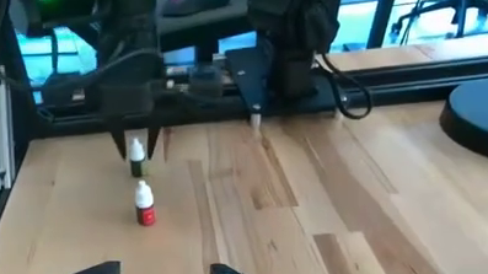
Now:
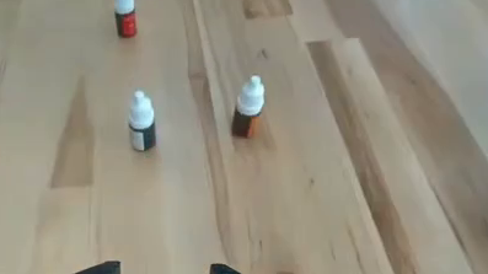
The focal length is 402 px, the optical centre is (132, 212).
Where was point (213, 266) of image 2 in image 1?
on the gripper
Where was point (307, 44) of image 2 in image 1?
[314, 236]
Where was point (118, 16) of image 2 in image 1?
[138, 209]
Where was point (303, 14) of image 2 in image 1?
[307, 206]
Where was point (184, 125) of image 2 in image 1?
out of view
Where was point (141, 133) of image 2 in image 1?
out of view
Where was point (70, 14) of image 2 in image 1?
[96, 199]
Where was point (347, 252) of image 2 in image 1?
out of view
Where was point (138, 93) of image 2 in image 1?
out of view
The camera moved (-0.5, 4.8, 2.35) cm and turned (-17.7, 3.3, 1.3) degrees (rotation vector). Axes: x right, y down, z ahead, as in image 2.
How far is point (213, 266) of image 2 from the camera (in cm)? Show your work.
In image 1: it moves with the camera, so can't triangulate
Depth by eye ≈ 12.0 cm
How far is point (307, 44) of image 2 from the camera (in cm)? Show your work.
In image 1: (314, 236)
Lens distortion: small
With the camera's turn undone = (314, 236) rotated by (17.7, -3.3, -1.3) degrees = (291, 107)
Parallax in y = 107 − 44 = 63 px
Pixels from centre = 107 − 212 = -105 px
Depth = (focal length × move down − pixels from centre × move ahead) / parallax = (402 × 4.8 − (-105) × 2.35) / 63 = (1929.6 − (-246.75)) / 63 = 2176.35 / 63 = 34.5 cm
